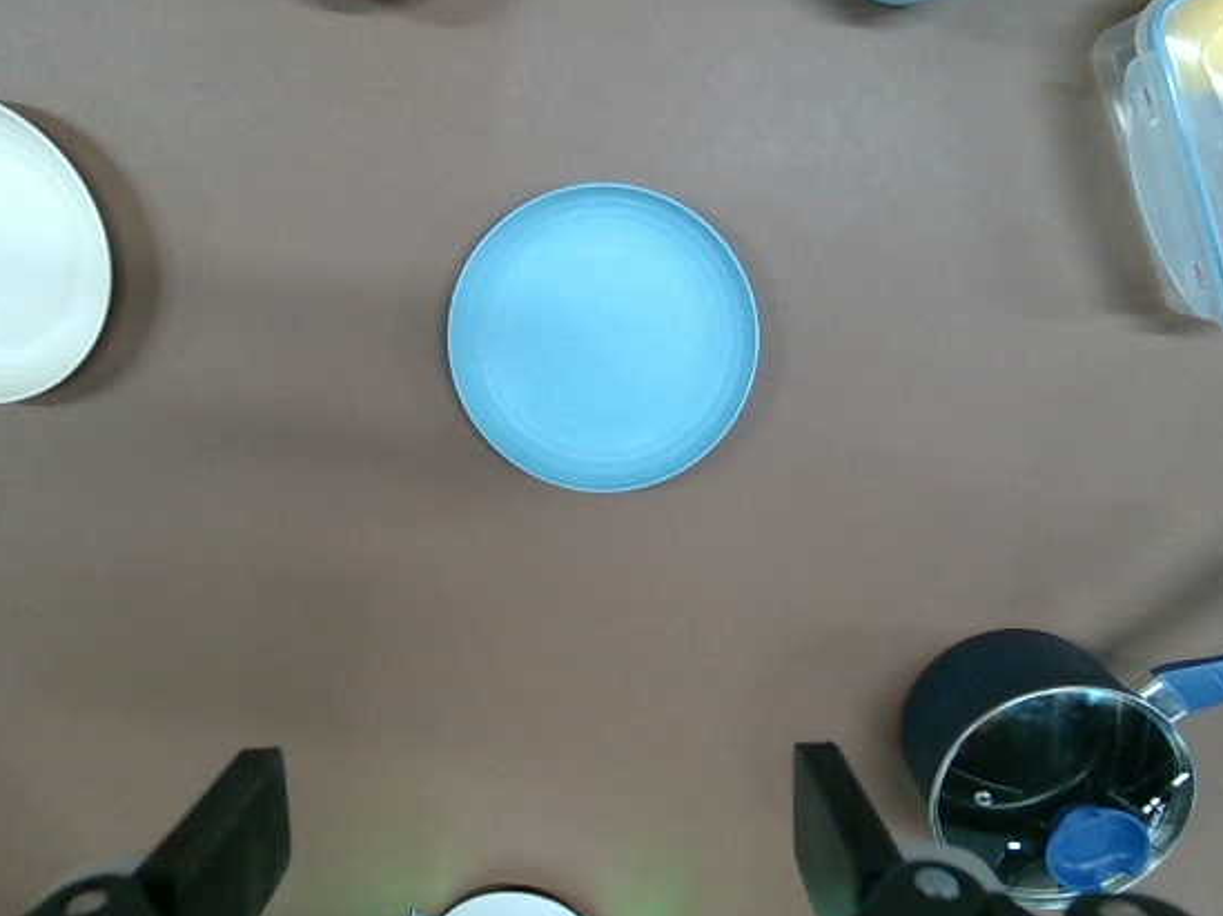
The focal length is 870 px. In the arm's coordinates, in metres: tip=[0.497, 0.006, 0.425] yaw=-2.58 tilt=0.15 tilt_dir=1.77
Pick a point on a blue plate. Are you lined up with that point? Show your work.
Blue plate: at (602, 333)
Going straight down, the gripper lands at: (611, 367)
Offset right in the image ≈ -0.006 m
Offset up in the image ≈ 0.023 m
Image right, in the arm's axes = (cos(yaw), sin(yaw)) = (cos(-2.58), sin(-2.58)) = (-0.846, -0.533)
Image up, in the arm's axes = (-sin(yaw), cos(yaw)) = (0.533, -0.846)
Move = offset right × image right + offset up × image up = -0.006 × (-0.846, -0.533) + 0.023 × (0.533, -0.846) = (0.017, -0.016) m
New position = tip + move = (0.497, 0.006) + (0.017, -0.016) = (0.514, -0.010) m
Length of the move = √(0.017² + (-0.016)²) = 0.023 m
Lined up (within 0.02 m)? 0.023 ≥ 0.02, so no
